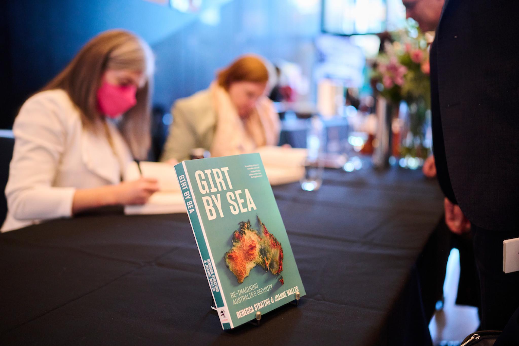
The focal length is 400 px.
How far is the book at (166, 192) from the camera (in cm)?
122.8
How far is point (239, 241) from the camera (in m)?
0.56
